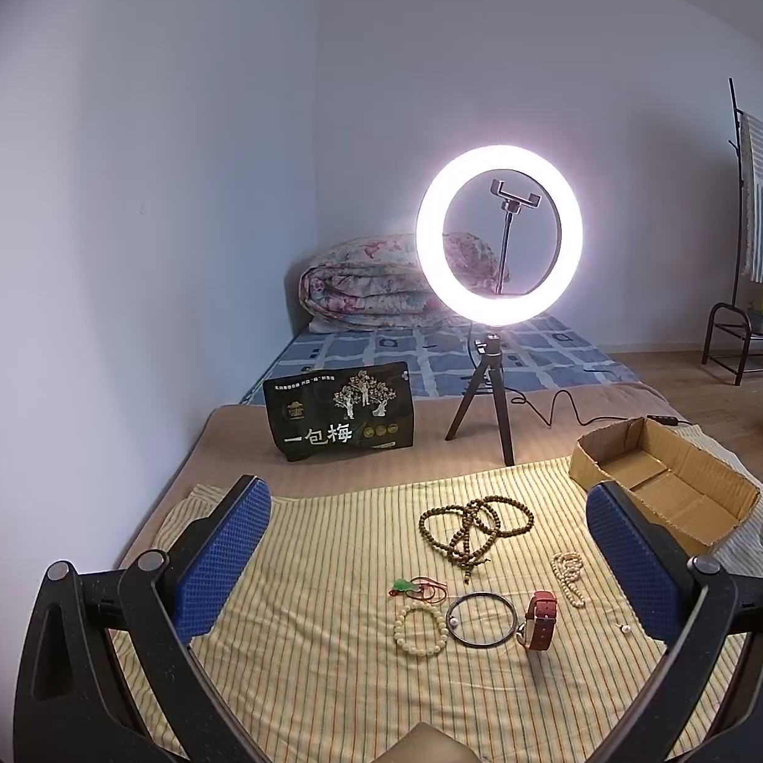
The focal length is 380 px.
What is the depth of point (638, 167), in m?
1.563
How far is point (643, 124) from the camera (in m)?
1.456
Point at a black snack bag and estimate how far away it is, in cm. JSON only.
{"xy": [349, 408], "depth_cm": 59.3}
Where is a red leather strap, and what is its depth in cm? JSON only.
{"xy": [541, 614], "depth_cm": 27.2}
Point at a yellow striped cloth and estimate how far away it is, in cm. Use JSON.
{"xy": [301, 653], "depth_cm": 28.0}
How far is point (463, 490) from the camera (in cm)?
52.2
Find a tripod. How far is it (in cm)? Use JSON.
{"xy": [490, 352], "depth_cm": 57.4}
